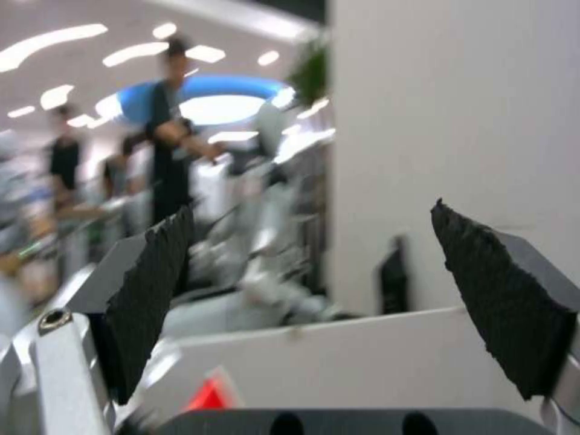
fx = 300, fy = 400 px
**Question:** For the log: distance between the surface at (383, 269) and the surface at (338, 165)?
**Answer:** Close to 0.80 m.

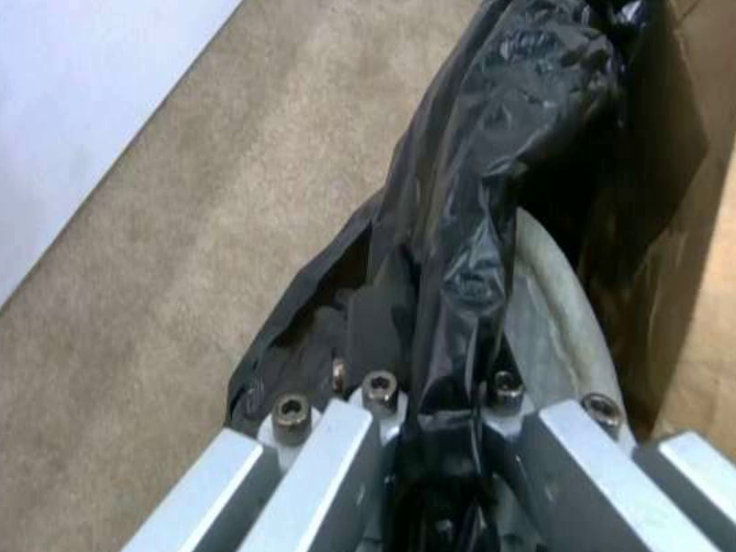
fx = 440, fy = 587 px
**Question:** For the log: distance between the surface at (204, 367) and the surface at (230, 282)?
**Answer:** Close to 0.10 m.

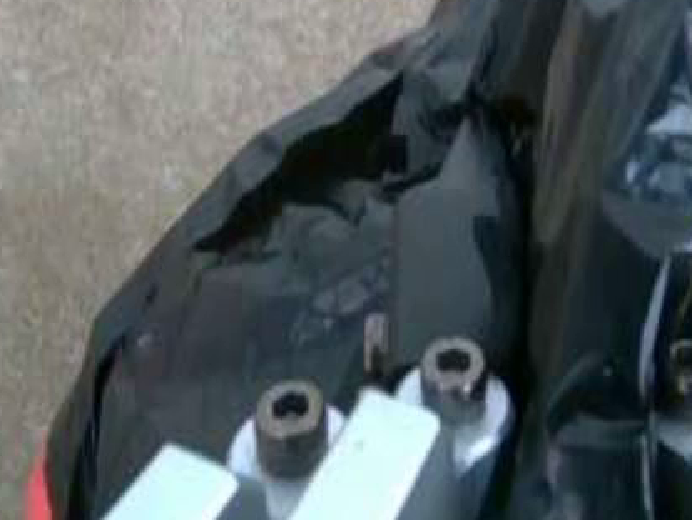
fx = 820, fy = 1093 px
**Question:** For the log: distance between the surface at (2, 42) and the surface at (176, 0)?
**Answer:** Close to 0.11 m.

